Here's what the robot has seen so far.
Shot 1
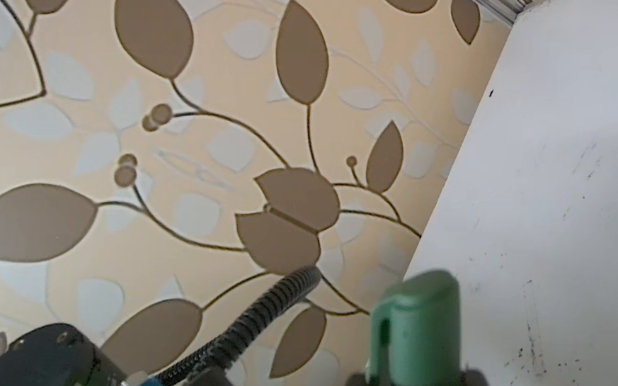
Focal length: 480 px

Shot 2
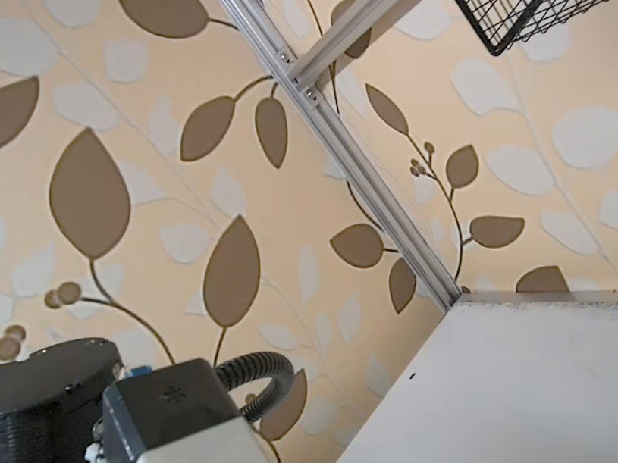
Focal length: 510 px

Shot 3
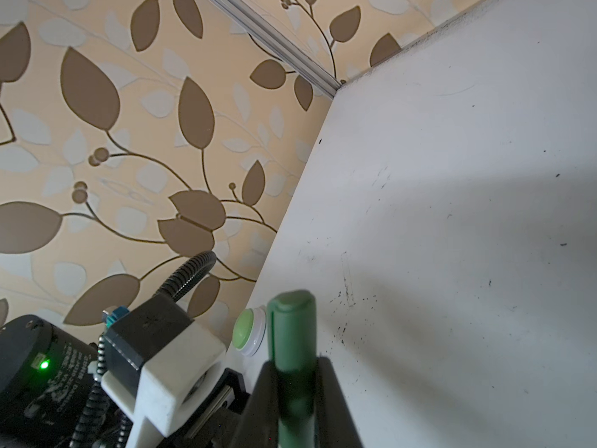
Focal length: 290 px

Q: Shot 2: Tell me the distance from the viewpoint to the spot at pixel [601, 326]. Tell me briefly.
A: I'd say 55.3 cm.
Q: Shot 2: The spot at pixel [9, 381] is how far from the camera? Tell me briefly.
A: It's roughly 21.8 cm from the lens.
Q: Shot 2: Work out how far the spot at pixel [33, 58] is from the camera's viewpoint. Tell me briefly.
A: It's 68.4 cm away.
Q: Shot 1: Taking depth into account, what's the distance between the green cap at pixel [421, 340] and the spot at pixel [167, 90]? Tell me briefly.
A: 70.1 cm or so.
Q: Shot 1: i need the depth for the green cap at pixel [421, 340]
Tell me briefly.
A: Its depth is about 8.0 cm.
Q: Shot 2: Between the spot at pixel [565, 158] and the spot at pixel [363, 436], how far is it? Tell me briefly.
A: Somewhere around 43.1 cm.
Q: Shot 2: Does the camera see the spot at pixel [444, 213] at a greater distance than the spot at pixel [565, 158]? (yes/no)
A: yes
